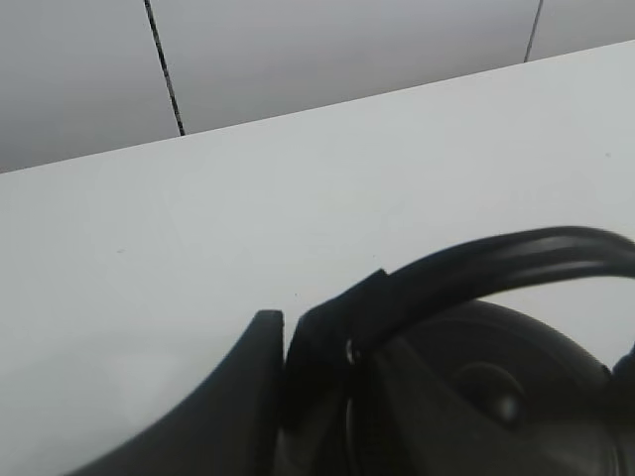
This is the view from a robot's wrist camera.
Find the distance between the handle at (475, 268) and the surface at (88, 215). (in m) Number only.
0.326
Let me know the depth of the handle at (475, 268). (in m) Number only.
0.089
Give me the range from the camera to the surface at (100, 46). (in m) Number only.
0.409
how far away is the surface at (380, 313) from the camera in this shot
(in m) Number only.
0.093
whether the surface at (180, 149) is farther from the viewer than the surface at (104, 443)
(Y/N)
Y
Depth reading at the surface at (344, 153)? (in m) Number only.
0.391
